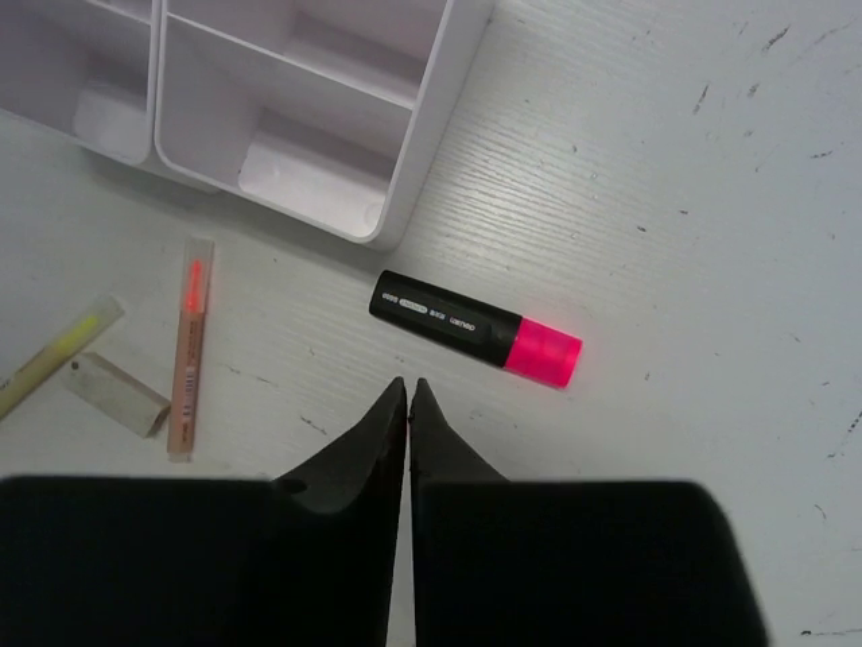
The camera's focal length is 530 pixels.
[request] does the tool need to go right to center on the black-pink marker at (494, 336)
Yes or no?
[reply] Yes.
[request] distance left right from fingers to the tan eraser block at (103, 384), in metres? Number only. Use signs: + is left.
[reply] 0.168
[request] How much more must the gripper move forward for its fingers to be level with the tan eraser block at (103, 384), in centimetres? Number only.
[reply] 7.0
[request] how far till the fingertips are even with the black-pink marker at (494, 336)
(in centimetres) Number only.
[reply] 7.8
